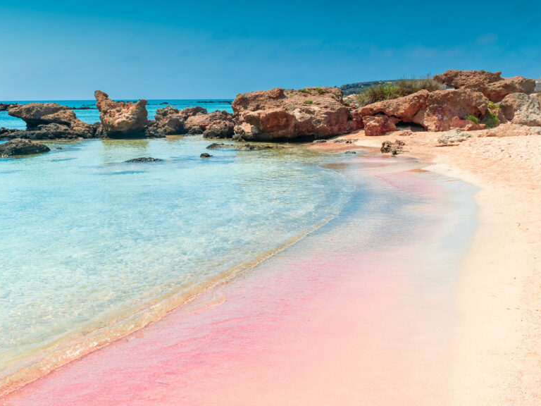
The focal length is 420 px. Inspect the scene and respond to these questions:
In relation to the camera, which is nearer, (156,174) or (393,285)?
(393,285)

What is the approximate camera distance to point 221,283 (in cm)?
515

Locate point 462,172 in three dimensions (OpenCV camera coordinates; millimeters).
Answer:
(5467, -873, 11715)

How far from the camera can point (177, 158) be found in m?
19.1

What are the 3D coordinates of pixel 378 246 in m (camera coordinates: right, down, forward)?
(1.59, 0.64, 6.09)

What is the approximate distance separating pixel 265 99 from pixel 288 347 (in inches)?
917

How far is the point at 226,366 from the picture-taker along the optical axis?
332 cm

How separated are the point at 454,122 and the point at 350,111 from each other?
616 centimetres

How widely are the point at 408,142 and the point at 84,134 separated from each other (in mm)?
24254

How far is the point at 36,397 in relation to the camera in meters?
3.09

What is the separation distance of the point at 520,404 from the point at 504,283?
2.10 meters

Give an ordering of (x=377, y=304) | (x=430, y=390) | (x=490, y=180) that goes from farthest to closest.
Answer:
(x=490, y=180)
(x=377, y=304)
(x=430, y=390)

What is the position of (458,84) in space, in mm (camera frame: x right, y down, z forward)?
(10944, -6853, 23899)

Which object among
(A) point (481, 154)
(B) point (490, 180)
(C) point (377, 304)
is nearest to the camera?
(C) point (377, 304)

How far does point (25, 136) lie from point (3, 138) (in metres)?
1.23

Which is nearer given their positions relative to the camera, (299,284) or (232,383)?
(232,383)

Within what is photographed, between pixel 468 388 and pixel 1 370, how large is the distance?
3587 mm

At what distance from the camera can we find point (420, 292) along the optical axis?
4.44 m

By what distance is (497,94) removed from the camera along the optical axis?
2315cm

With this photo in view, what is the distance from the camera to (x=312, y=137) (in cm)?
2374

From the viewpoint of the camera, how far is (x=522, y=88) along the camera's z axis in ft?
75.9

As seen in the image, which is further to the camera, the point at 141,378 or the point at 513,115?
the point at 513,115

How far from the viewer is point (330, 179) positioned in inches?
486
